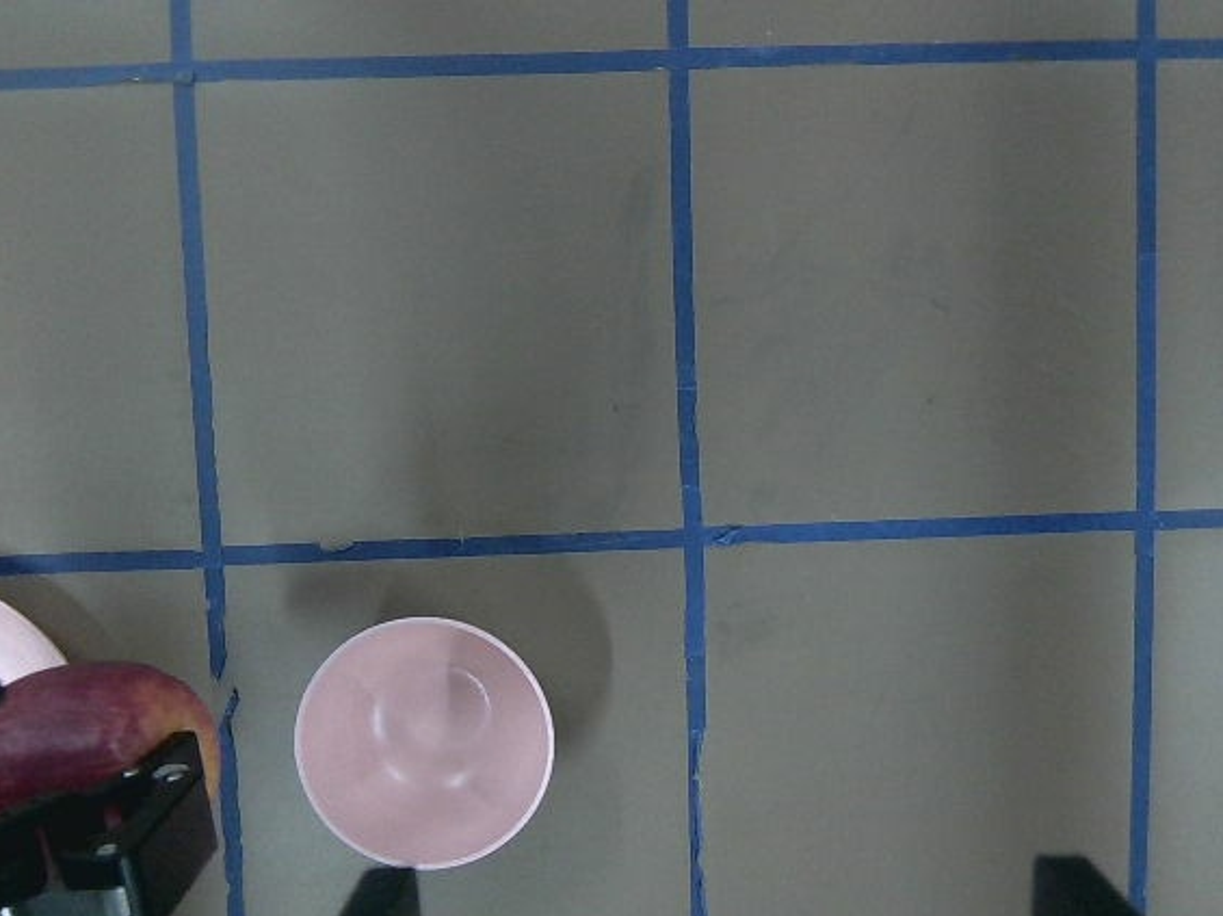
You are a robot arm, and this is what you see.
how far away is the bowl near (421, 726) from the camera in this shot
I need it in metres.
0.518 metres
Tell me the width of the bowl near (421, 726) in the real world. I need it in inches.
4.6 inches
